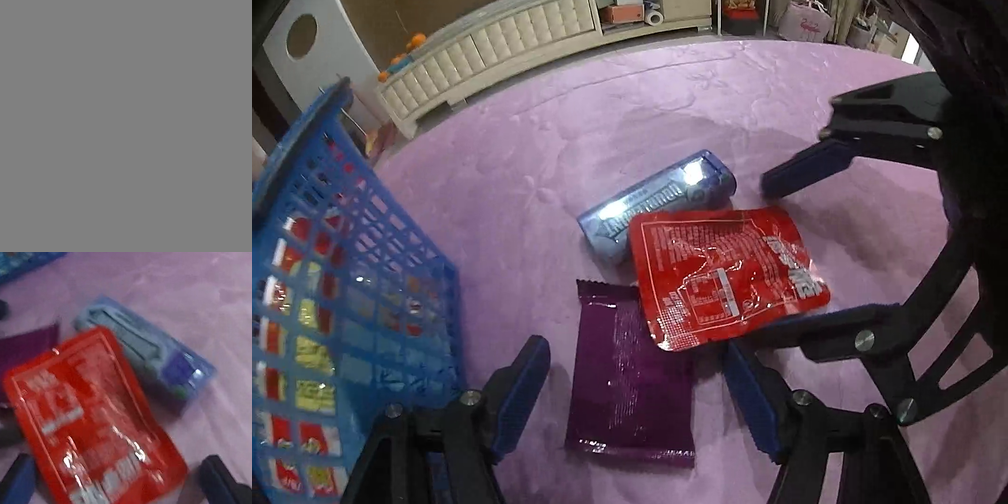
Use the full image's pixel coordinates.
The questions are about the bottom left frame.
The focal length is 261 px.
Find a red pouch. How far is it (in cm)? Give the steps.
Location: (96, 427)
Endpoints: (36, 461), (146, 399)
Apparent size = √((146 − 36)² + (461 − 399)²) = 126 px
Physical size ≈ 6.1 cm
Depth = focal length × physical size / apparent size = 261 × 6.1 / 126 = 12.6 cm
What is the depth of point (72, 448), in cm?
12.0
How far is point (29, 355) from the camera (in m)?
0.153
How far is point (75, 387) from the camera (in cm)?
12.6
